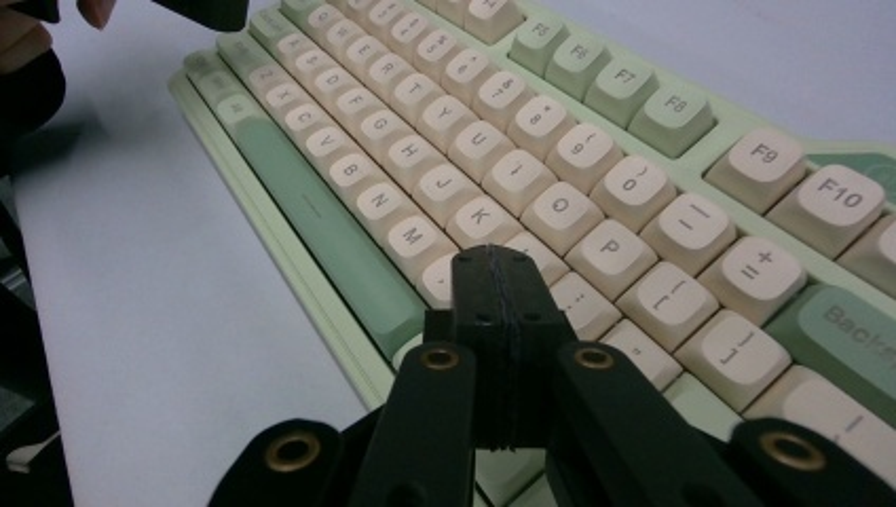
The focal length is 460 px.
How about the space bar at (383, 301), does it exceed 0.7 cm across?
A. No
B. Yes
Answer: B. Yes
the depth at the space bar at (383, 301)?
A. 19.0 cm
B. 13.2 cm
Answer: B. 13.2 cm
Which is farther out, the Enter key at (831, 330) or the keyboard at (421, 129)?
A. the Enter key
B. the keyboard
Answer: B. the keyboard
